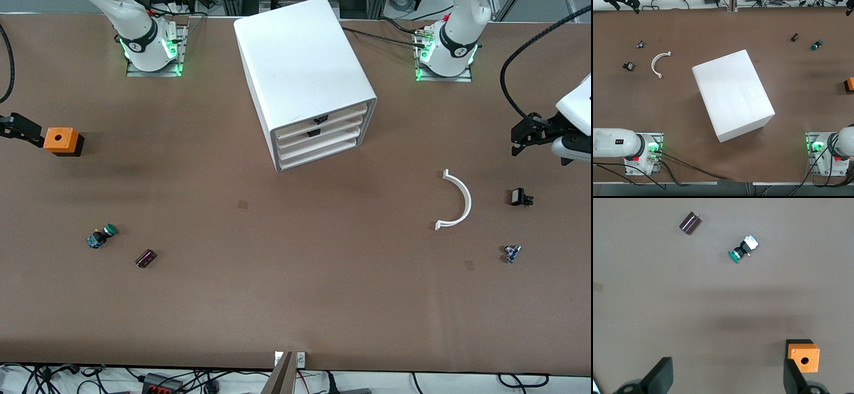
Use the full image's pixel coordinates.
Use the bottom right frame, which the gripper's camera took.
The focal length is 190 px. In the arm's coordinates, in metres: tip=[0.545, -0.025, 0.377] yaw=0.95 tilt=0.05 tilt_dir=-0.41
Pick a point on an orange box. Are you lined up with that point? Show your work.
Orange box: at (804, 356)
Going straight down, the gripper lands at: (735, 293)
Error right in the image ≈ 0.184 m
Error up in the image ≈ -0.170 m
Image right, in the arm's axes = (cos(yaw), sin(yaw)) = (cos(0.95), sin(0.95)) = (0.582, 0.813)
Image up, in the arm's axes = (-sin(yaw), cos(yaw)) = (-0.813, 0.582)
Move = error right × image right + error up × image up = 0.184 × (0.582, 0.813) + (-0.170) × (-0.813, 0.582) = (0.245, 0.051) m
Goal = tip + move = (0.545, -0.025) + (0.245, 0.051) = (0.790, 0.026) m
Length of the move = √(0.245² + 0.051²) = 0.250 m
Lined up (within 0.02 m)? 0.250 ≥ 0.02, so no
